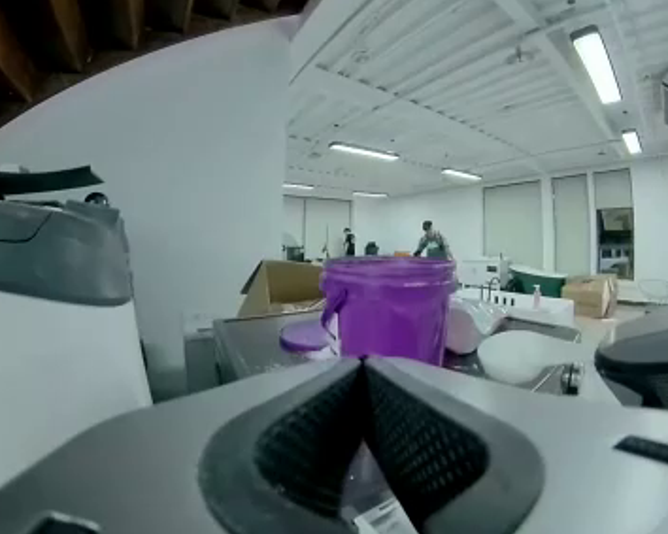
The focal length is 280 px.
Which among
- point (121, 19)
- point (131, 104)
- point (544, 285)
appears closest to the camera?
point (121, 19)

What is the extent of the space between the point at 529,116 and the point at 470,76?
126.4 cm

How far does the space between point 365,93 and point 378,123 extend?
844 mm

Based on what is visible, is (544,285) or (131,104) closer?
(131,104)

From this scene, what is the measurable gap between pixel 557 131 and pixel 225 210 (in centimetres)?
431.3

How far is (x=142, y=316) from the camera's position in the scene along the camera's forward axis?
136.0cm

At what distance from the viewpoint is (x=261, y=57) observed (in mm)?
1422

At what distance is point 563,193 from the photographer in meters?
4.230

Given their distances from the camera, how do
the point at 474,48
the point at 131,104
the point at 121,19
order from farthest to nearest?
1. the point at 474,48
2. the point at 131,104
3. the point at 121,19

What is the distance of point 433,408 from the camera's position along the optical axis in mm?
73

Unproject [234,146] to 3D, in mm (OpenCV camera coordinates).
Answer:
(-573, -669, 1481)

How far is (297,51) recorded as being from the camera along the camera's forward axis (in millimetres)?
1664

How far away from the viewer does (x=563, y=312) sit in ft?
8.137

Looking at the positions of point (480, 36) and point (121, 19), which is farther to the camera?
point (480, 36)

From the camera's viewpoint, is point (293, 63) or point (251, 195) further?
point (293, 63)

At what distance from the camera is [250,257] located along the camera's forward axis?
1694mm

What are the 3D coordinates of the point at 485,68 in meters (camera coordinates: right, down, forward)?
(1.373, -1.763, 1.971)

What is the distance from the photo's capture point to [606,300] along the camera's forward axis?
133.63 inches

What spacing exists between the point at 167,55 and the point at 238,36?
443 millimetres

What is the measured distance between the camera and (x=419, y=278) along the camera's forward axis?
28.1cm

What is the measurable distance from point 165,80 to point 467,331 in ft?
5.481

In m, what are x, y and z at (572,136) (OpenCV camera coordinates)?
(3.554, -1.823, 3.113)

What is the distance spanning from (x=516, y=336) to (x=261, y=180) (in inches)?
65.54
